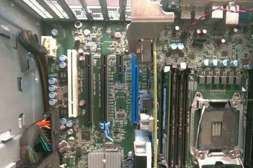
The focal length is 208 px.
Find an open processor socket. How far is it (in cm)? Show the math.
Position in the image: (217, 128)
Edges: (215, 163), (217, 99)
Size in the image = √((217 - 215)² + (163 - 99)²) = 64 px
Actual size ≈ 8.9 cm
Depth = focal length × actual size / size in the image = 208 × 8.9 / 64 = 28.9 cm
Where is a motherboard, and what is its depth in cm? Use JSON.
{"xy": [108, 106], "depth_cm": 28.1}
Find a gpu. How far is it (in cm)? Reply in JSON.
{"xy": [143, 160], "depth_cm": 12.7}
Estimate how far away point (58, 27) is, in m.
0.268
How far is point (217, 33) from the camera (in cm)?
28.1
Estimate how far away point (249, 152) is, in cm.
29.7
